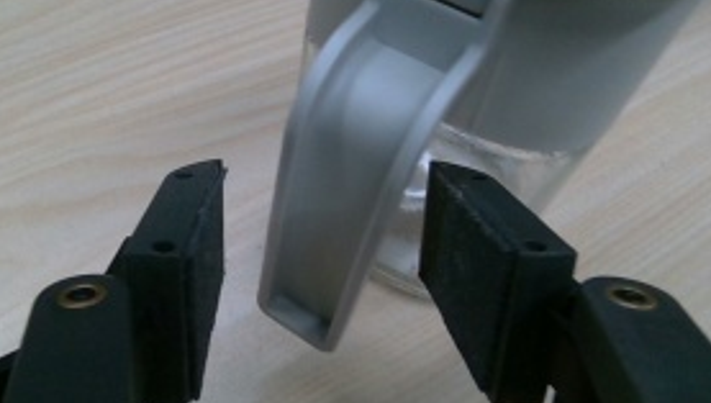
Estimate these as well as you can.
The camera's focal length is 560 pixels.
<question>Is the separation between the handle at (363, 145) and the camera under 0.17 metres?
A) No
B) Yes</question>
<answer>B</answer>
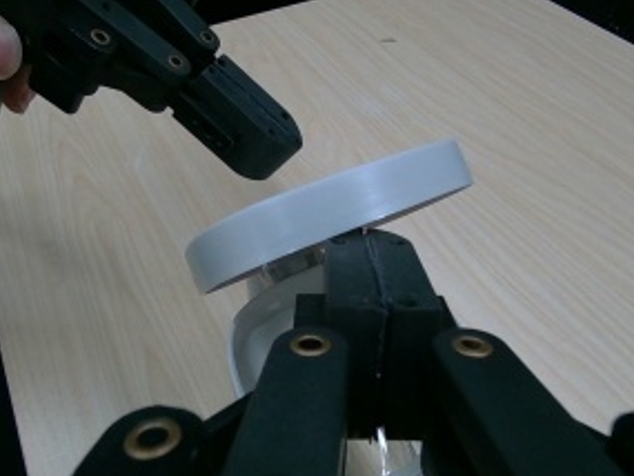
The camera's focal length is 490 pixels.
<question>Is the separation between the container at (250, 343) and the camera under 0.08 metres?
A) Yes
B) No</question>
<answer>B</answer>
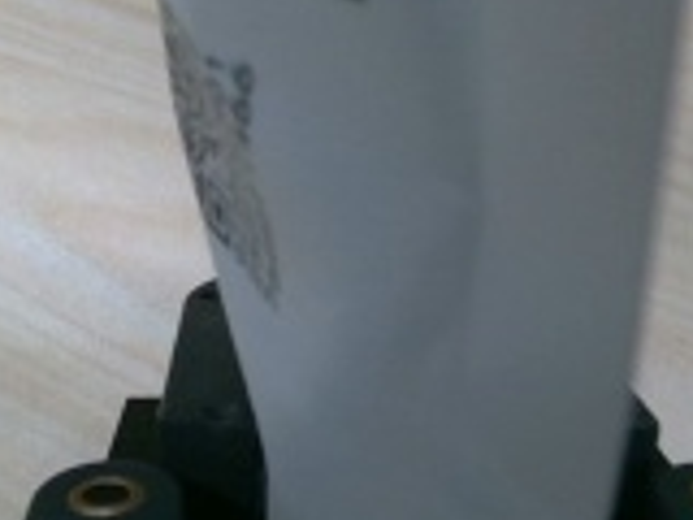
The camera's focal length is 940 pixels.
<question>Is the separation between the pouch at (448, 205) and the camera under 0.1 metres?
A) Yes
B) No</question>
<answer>A</answer>
